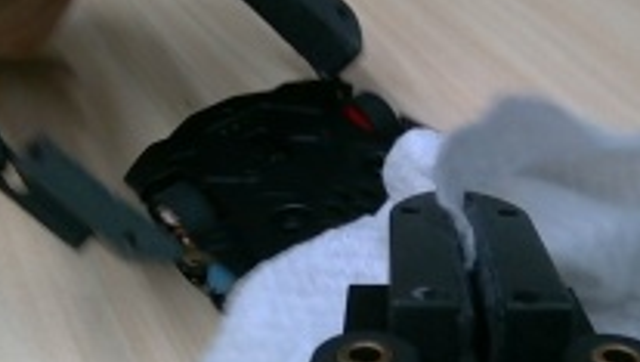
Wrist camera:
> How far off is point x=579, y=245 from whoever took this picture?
about 4.8 in
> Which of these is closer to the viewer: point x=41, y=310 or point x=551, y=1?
point x=41, y=310
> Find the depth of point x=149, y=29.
about 10.4 in
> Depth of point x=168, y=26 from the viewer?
about 10.4 in
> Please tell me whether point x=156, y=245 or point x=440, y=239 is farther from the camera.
point x=156, y=245
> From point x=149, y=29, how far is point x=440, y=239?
about 8.1 in
